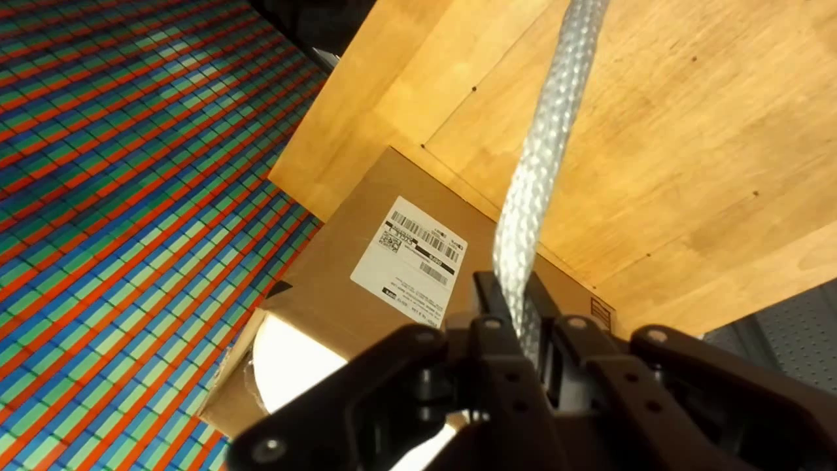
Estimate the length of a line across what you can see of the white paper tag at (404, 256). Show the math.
Physical span ≈ 10.2 cm
Endpoints: (374, 237), (453, 288)
Span in pixels = sqrt((453 - 374)^2 + (288 - 237)^2) = 94 px
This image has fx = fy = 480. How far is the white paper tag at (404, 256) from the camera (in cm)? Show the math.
Depth = focal length * physical span / span in pixels = 480 * 10.2 / 94 = 52.1 cm
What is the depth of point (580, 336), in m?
0.122
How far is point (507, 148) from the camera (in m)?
0.585
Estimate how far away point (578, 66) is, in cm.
14.0
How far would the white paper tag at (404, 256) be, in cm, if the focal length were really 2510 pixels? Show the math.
Depth = focal length * physical span / span in pixels = 2510 * 10.2 / 94 = 272.4 cm
